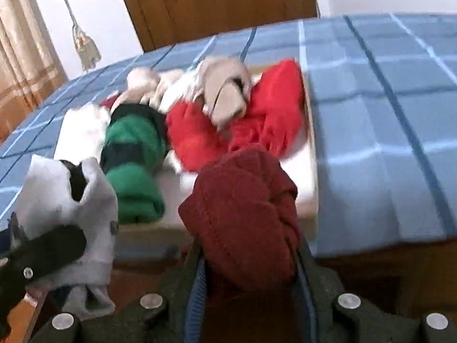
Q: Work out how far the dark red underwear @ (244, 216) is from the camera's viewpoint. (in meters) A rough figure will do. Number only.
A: 0.10
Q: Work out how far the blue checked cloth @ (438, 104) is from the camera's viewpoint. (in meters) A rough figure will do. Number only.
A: 0.28
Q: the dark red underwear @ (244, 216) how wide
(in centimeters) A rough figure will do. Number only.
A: 4
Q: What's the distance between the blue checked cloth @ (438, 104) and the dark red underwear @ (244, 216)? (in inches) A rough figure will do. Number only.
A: 12
